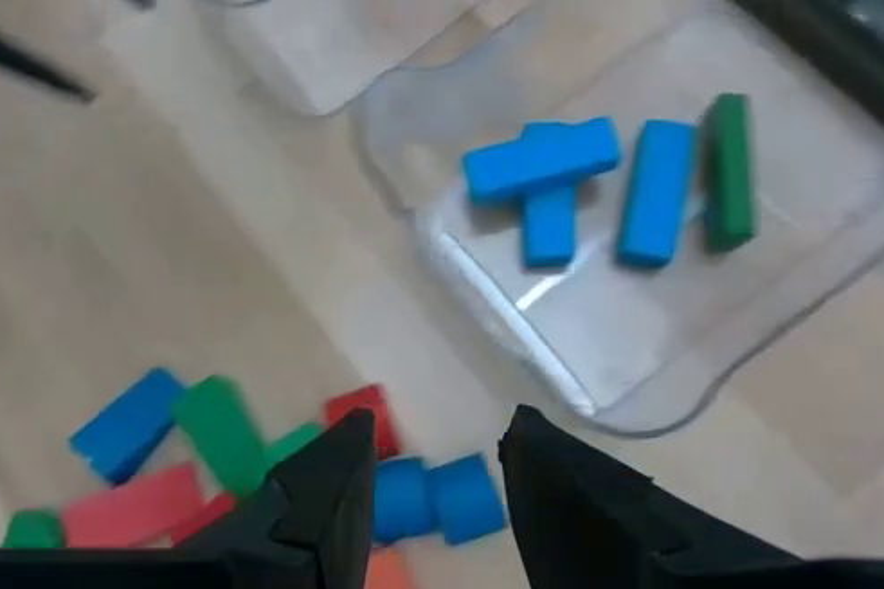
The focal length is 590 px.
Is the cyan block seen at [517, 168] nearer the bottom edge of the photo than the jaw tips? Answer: No.
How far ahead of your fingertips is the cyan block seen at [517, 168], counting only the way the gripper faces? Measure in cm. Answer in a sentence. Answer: I'd say 20.3 cm.
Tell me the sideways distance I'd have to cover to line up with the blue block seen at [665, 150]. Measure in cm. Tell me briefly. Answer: Approximately 12.9 cm right.
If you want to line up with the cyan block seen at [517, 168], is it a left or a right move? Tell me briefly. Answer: Confirmed: right.
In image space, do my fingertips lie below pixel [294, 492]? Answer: No.
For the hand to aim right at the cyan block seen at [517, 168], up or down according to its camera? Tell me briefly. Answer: Up, in the image.
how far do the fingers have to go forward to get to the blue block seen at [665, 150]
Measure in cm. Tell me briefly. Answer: Around 21.4 cm forward.
